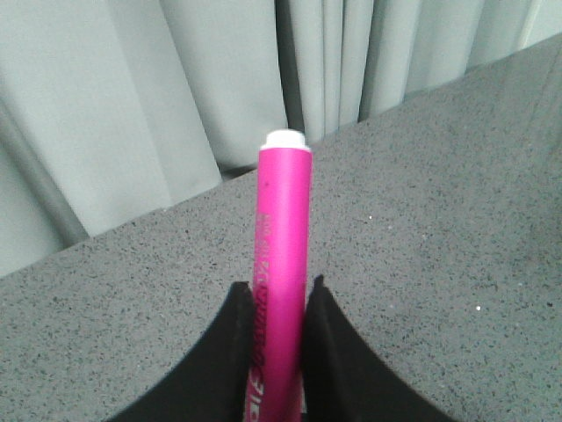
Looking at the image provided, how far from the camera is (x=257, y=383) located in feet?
0.320

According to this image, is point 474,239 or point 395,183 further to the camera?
point 395,183

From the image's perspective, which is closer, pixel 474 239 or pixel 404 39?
pixel 474 239

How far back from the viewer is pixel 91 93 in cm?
29.1

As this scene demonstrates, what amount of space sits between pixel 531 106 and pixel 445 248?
0.268 meters

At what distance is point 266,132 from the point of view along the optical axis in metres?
0.461

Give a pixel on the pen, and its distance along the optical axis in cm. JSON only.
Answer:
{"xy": [284, 236], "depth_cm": 10.1}

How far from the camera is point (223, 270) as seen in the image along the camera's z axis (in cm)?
33.2

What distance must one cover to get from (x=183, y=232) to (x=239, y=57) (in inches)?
6.37

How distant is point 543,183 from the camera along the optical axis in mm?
405

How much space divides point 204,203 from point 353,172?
0.146 metres

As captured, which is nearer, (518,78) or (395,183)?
(395,183)

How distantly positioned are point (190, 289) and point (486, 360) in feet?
0.666

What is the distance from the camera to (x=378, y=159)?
0.437 meters

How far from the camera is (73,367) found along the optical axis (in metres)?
0.275

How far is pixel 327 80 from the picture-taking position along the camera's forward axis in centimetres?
43.9

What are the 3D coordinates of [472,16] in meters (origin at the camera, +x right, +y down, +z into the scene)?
(0.229, -0.212, 0.522)

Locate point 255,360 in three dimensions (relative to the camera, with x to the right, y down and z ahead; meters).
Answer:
(-0.006, 0.038, 0.099)
